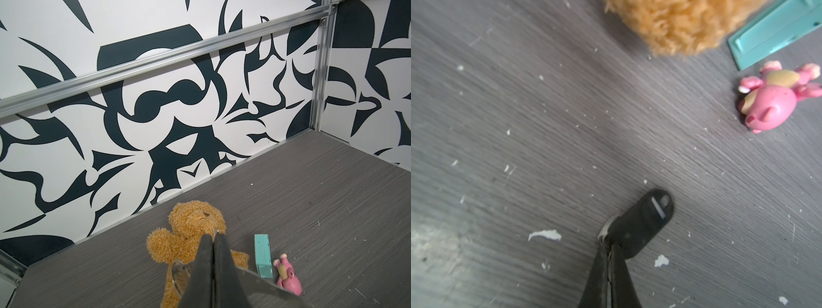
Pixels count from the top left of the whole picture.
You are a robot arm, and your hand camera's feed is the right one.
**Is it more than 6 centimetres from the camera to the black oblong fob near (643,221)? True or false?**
True.

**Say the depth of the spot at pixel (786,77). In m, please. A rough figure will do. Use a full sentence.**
Measured from the camera, the spot at pixel (786,77) is 0.14 metres away.

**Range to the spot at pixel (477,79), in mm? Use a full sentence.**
Looking through the camera, the spot at pixel (477,79) is about 84 millimetres away.

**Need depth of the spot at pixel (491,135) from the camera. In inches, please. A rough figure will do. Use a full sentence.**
The spot at pixel (491,135) has a depth from the camera of 3 inches.

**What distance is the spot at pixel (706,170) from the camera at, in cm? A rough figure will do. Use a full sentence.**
In camera coordinates, the spot at pixel (706,170) has a depth of 14 centimetres.

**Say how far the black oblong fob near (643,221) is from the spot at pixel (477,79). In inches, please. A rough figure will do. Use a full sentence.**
A string stretched from the black oblong fob near (643,221) to the spot at pixel (477,79) would measure 5 inches.

